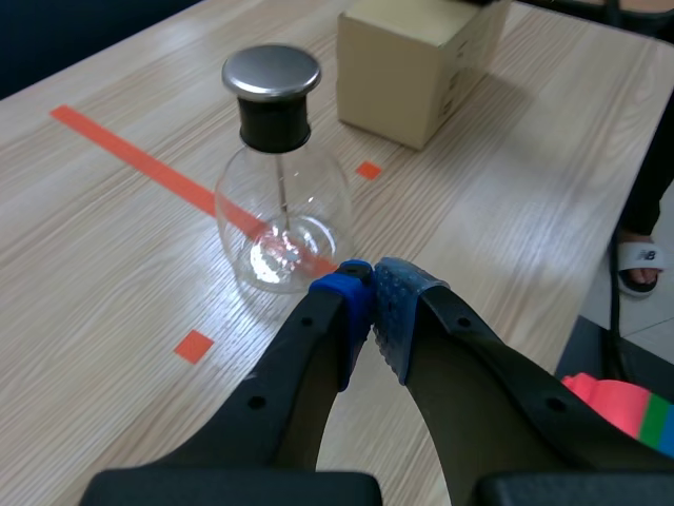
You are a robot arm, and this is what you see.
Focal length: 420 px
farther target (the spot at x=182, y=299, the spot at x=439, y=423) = spot at x=182, y=299
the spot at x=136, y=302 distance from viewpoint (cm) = 30.1
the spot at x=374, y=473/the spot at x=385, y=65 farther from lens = spot at x=385, y=65
